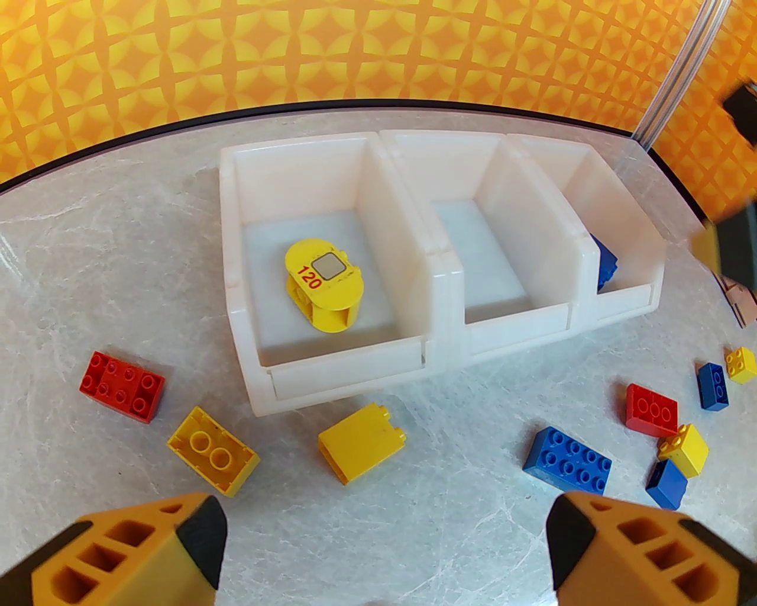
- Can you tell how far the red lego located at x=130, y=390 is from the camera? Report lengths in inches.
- 8.5in
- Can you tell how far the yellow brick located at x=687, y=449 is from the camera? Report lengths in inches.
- 9.3in
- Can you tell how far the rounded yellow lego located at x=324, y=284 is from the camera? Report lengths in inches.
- 10.2in
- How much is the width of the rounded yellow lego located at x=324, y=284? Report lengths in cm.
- 4.8cm
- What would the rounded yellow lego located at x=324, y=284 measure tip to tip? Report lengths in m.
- 0.068m
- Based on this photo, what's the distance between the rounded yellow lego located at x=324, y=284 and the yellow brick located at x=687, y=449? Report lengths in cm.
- 32.5cm
